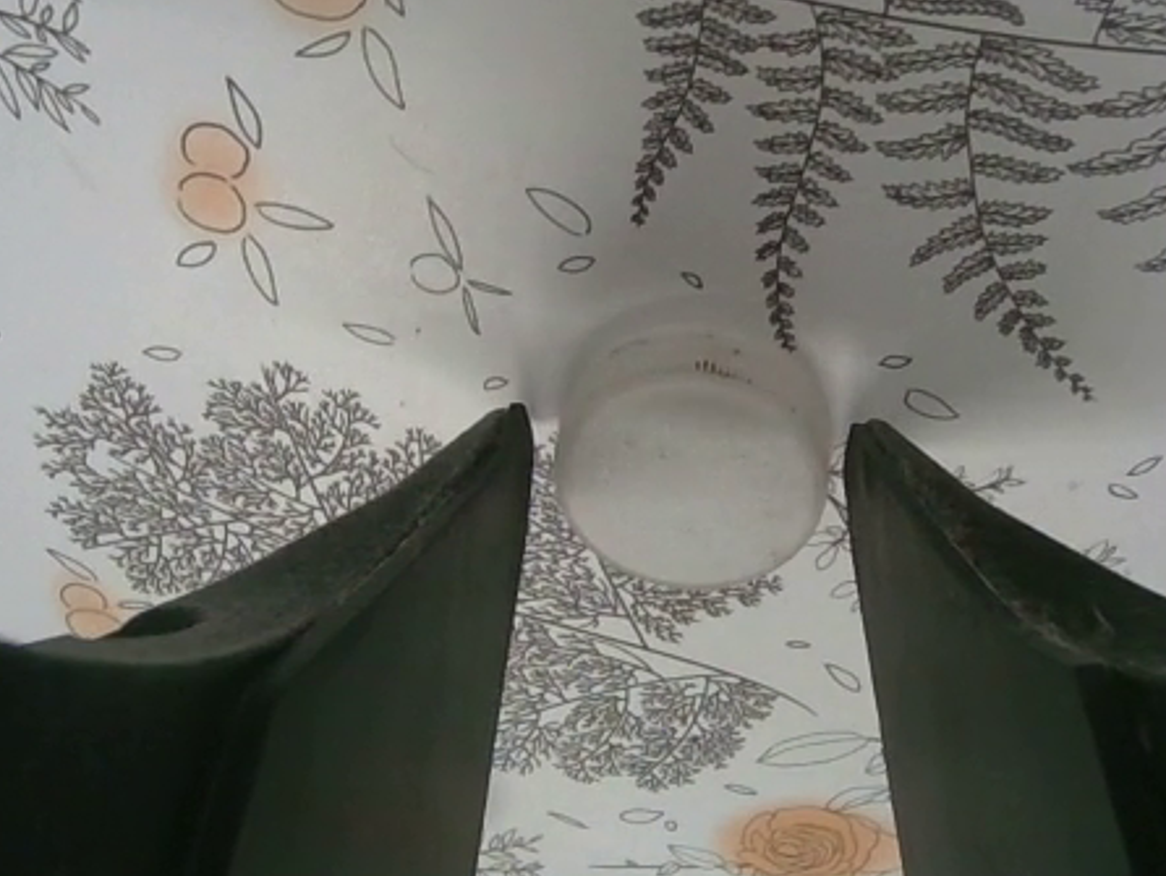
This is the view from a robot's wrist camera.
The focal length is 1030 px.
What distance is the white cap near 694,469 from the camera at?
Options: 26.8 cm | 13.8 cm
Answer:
13.8 cm
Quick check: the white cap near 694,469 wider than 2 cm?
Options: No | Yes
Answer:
Yes
